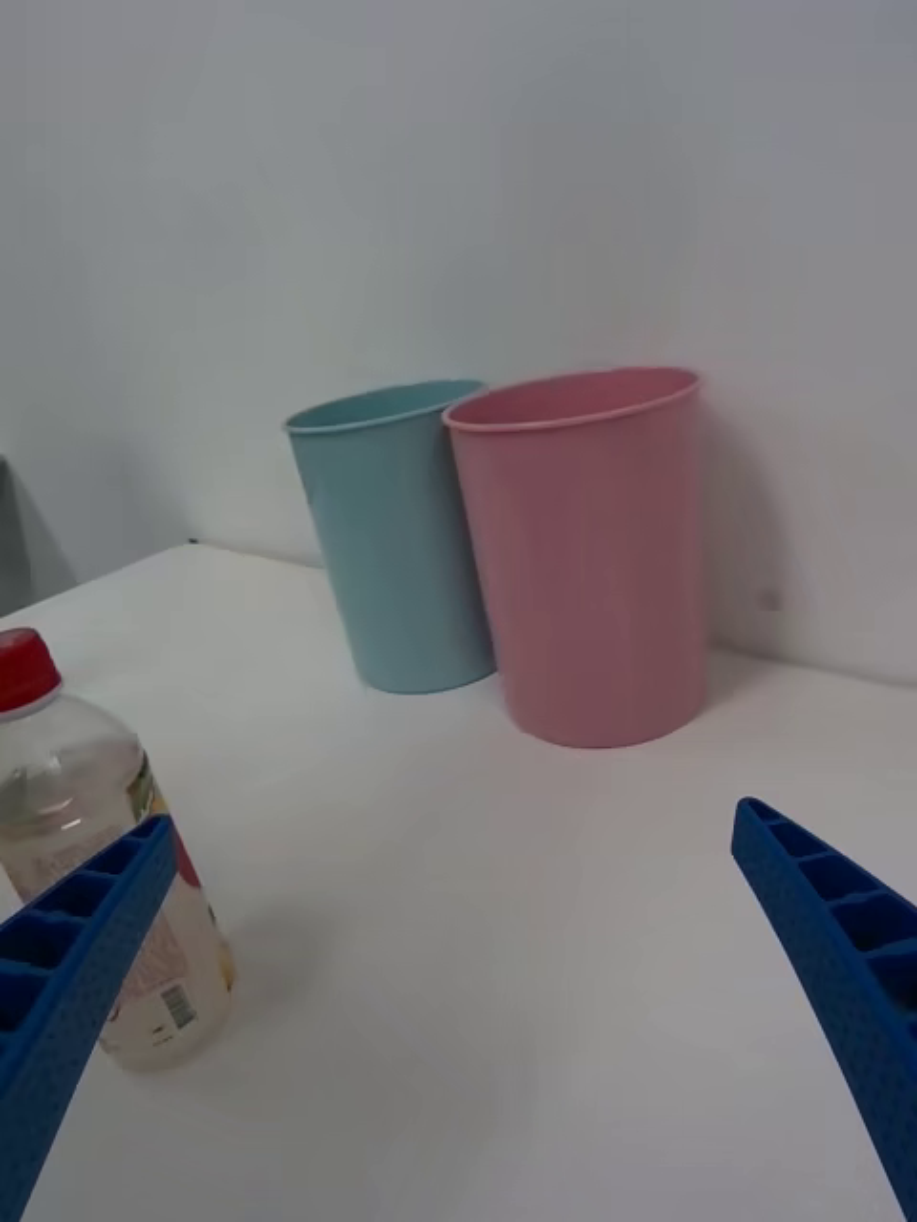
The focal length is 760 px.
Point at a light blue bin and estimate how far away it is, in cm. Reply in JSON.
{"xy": [383, 493], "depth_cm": 53.2}
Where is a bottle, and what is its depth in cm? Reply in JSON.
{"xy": [65, 783], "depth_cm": 28.8}
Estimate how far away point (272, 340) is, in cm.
79.5
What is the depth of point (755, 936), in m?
0.350
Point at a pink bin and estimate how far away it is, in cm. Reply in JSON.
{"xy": [587, 524], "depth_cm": 43.0}
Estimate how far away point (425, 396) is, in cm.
64.5
